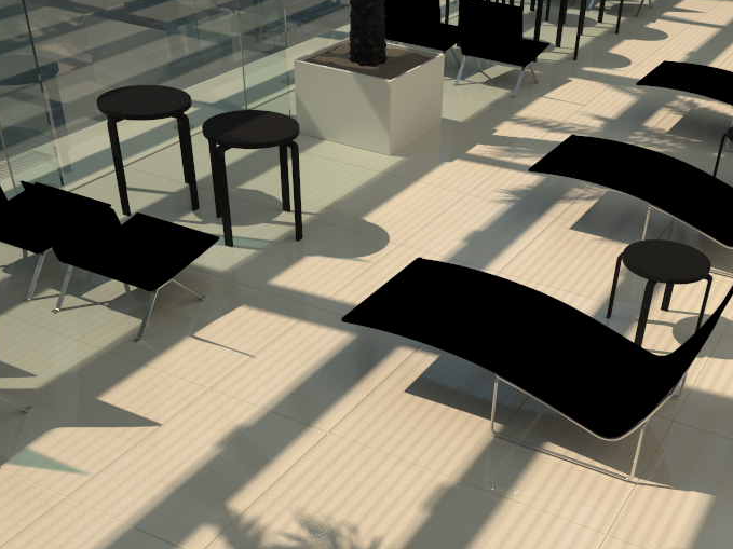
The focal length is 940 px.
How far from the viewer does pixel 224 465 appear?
4.94 metres

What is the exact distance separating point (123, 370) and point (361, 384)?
1416 millimetres

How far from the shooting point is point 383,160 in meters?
8.79

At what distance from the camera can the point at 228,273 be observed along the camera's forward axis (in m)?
6.85

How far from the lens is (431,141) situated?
30.2ft

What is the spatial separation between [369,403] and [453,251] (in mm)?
2076

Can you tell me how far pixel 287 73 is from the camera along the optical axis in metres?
9.41

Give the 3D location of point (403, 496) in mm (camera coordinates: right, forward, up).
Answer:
(180, 4709, -1122)

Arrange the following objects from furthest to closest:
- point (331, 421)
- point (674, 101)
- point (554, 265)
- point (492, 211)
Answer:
1. point (674, 101)
2. point (492, 211)
3. point (554, 265)
4. point (331, 421)

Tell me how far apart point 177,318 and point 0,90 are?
2.20 meters

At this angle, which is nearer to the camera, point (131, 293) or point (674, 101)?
point (131, 293)

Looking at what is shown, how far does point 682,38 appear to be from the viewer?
41.6 feet

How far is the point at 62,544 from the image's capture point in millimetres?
4408

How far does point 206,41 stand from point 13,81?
2.39 metres

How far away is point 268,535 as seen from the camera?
4455 mm

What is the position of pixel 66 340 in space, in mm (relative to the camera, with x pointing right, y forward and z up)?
(-1855, 6040, -422)

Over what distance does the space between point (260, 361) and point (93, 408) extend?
3.34ft

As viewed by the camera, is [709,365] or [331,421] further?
[709,365]

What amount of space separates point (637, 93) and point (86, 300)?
6.68 m

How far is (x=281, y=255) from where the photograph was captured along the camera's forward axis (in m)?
7.11

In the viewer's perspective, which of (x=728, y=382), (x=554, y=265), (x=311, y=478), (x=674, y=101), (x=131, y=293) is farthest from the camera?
(x=674, y=101)

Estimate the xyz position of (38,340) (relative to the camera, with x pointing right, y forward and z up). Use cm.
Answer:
(-202, 604, -42)
